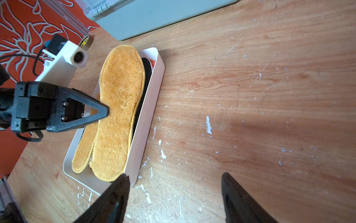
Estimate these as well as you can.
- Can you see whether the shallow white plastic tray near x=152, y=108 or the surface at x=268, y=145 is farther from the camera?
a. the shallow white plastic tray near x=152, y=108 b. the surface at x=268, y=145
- a. the shallow white plastic tray near x=152, y=108
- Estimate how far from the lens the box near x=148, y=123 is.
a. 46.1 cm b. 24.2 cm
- b. 24.2 cm
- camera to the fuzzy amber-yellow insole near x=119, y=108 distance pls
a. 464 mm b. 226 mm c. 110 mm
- b. 226 mm
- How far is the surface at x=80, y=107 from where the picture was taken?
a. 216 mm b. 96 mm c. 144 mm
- a. 216 mm
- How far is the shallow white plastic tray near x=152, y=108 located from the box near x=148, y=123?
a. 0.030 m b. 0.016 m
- a. 0.030 m
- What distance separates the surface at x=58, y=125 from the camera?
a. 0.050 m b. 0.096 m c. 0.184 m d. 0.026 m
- c. 0.184 m
